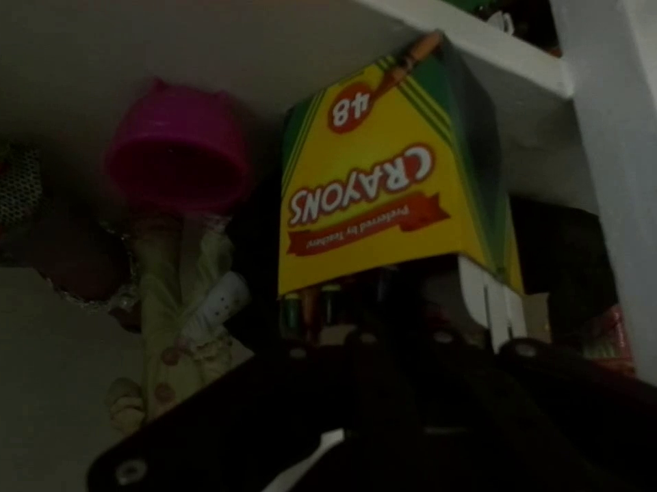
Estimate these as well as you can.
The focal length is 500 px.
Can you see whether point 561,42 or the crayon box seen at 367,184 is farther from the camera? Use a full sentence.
Between the crayon box seen at 367,184 and point 561,42, the one that lies farther from the camera is point 561,42.
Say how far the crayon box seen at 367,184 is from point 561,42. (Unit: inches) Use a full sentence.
From the crayon box seen at 367,184 to point 561,42 it is 4.8 inches.
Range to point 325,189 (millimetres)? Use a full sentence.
Looking through the camera, point 325,189 is about 180 millimetres away.
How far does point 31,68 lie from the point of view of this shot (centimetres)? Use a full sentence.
Point 31,68 appears at a camera distance of 18.6 centimetres.
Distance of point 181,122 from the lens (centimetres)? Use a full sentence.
From where the picture was taken, point 181,122 is about 18.5 centimetres away.
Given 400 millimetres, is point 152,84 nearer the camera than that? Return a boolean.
true
